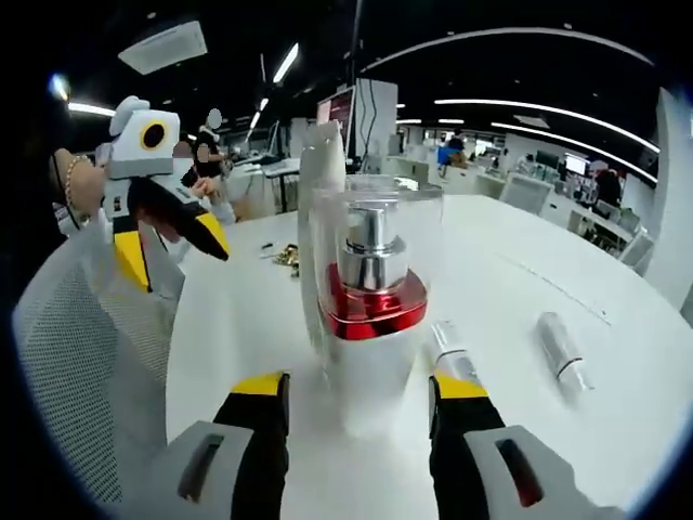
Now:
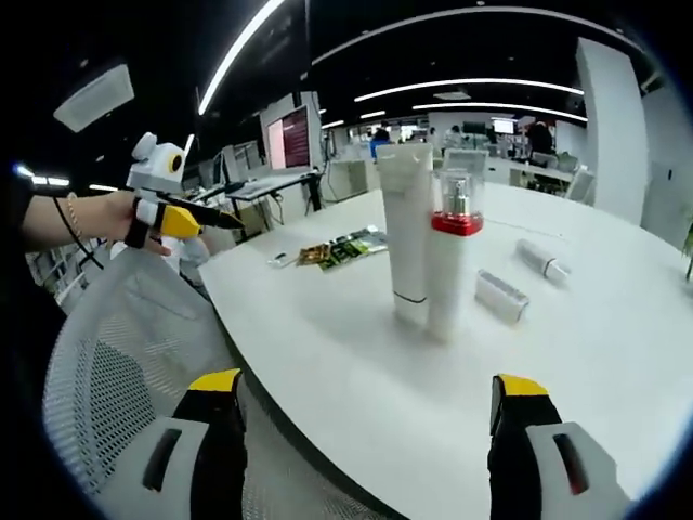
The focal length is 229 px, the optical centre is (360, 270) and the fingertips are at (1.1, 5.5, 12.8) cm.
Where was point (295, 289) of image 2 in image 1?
[251, 289]
